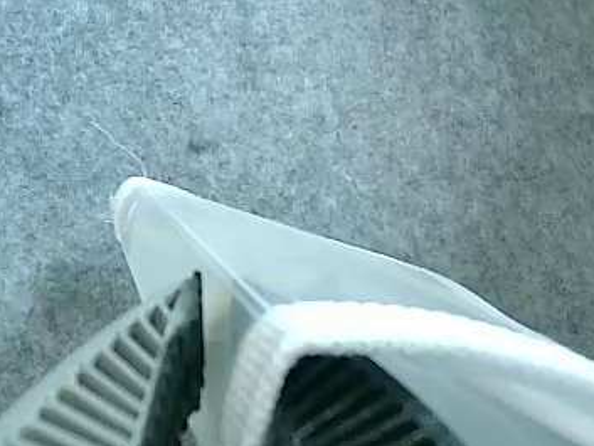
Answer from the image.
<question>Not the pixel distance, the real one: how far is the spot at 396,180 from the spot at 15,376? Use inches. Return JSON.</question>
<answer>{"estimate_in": 8}</answer>
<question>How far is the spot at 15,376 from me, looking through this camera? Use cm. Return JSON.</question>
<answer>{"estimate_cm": 26}</answer>
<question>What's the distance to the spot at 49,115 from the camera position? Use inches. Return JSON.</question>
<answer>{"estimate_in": 12}</answer>
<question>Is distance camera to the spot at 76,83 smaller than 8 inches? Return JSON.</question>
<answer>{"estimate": false}</answer>
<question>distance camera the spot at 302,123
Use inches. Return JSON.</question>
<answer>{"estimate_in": 14}</answer>
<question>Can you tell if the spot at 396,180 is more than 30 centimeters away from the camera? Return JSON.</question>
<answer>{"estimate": true}</answer>
